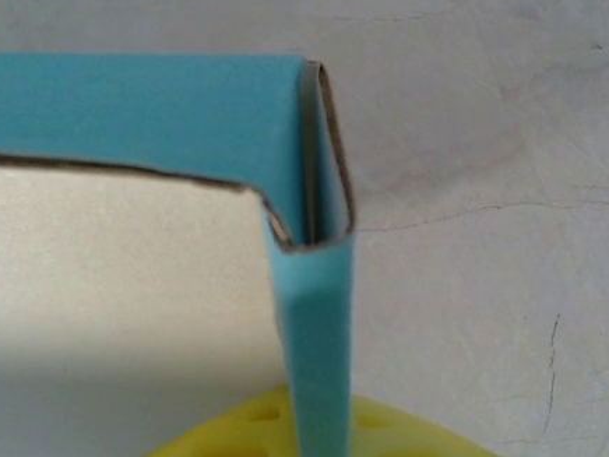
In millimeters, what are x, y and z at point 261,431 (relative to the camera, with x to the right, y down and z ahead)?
(-6, 28, 76)

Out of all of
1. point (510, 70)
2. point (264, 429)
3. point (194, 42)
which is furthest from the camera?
point (510, 70)

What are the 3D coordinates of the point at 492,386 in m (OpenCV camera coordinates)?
(0.070, 0.059, 0.204)

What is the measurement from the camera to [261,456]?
72 millimetres

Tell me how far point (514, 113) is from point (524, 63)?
2.1cm

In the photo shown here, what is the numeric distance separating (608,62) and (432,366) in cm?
14.3

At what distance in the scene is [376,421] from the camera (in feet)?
0.261

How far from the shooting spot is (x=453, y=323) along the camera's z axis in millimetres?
200

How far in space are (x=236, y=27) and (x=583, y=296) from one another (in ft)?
0.544

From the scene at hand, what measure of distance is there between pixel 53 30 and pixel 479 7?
151 mm

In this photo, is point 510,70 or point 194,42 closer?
point 194,42

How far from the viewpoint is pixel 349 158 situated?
193 millimetres

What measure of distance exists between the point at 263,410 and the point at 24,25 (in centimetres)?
14.8

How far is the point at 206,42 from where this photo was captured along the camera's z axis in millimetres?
181

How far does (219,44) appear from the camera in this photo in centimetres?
18.2

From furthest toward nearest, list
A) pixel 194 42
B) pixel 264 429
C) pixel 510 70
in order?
pixel 510 70
pixel 194 42
pixel 264 429

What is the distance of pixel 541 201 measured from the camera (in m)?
0.210

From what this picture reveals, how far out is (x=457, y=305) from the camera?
201mm

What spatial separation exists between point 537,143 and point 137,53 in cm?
15.0

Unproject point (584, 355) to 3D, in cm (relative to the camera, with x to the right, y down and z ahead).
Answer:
(11.0, 5.0, 21.3)

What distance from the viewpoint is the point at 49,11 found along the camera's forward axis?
0.558ft

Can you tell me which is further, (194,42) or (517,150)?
(517,150)

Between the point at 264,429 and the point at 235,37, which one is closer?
the point at 264,429
